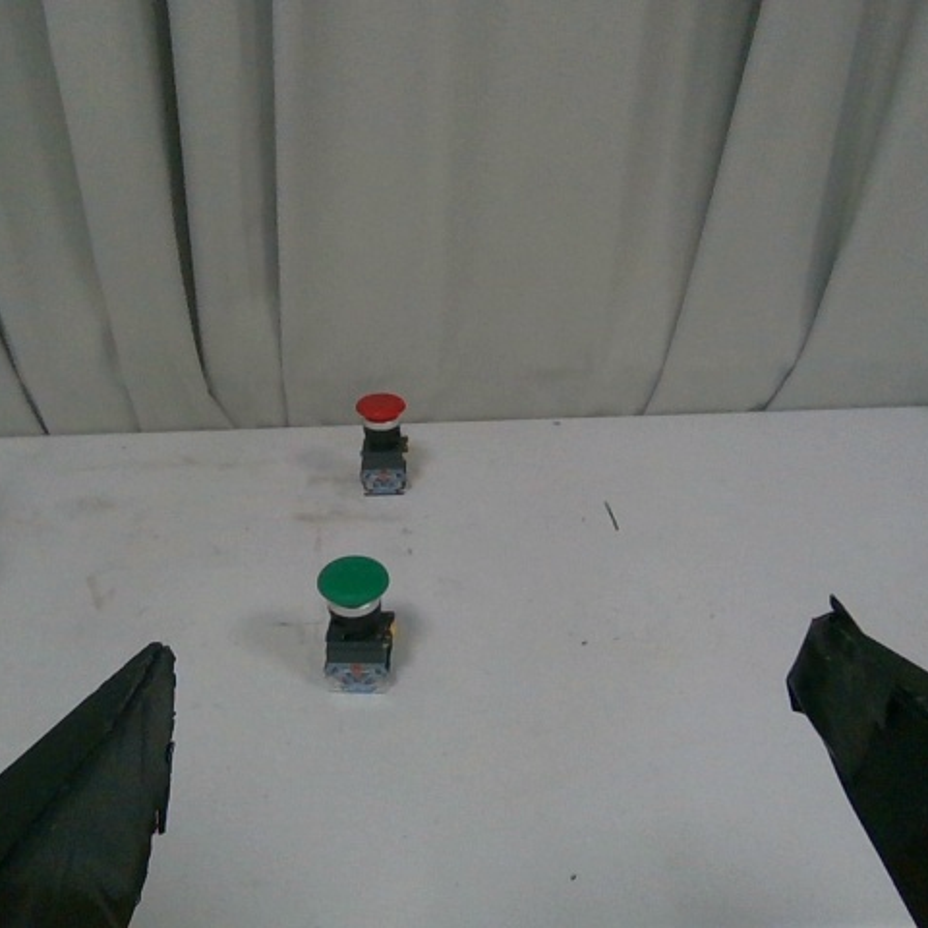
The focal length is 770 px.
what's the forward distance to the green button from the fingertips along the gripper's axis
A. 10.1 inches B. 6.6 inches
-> A.
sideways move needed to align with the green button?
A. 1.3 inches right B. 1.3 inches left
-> B.
